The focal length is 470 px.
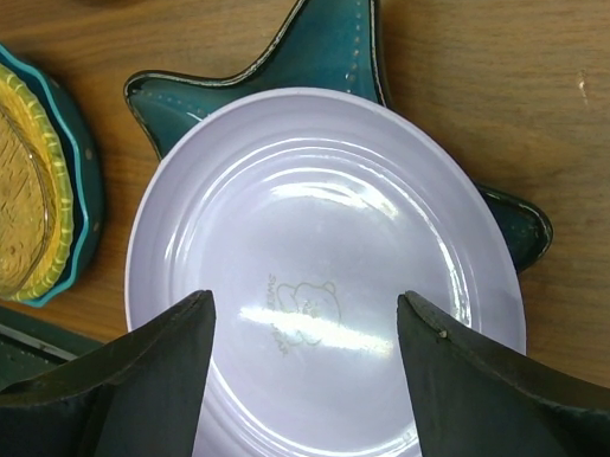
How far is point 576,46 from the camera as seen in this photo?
18.9cm

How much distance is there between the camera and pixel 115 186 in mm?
326

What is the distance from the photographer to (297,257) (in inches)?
8.80

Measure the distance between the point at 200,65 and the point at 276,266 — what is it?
13.0 cm

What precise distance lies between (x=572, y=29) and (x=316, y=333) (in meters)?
0.170

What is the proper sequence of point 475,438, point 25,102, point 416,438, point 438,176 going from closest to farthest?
point 475,438 → point 438,176 → point 416,438 → point 25,102

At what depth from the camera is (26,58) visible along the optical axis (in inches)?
13.42

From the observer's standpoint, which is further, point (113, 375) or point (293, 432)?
point (293, 432)

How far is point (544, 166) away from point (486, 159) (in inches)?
0.96

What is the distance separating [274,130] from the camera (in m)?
0.214

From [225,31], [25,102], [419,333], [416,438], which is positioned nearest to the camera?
[419,333]

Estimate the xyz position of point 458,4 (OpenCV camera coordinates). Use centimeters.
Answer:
(6.8, -9.9, 20.6)

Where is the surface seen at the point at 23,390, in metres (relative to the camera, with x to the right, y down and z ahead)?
(-0.045, 0.026, 0.073)

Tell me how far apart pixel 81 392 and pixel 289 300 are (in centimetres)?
16.4

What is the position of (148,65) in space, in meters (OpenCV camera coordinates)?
(-0.097, -0.101, 0.291)

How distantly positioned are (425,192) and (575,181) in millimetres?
71

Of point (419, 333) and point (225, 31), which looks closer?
point (419, 333)

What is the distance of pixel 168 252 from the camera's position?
0.254 metres

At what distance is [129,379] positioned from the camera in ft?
0.260

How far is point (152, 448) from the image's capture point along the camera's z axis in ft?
0.293

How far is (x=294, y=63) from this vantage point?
21.1 centimetres

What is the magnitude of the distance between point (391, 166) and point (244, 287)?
3.92 inches
